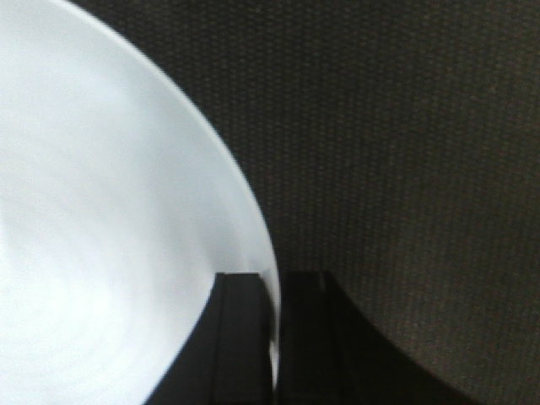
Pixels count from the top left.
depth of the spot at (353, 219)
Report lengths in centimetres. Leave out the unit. 12
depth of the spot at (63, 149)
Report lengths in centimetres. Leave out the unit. 11
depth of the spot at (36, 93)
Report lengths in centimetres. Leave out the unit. 10
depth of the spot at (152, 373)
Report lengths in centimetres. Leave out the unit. 13
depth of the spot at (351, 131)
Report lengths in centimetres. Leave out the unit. 11
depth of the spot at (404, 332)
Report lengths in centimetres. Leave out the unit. 12
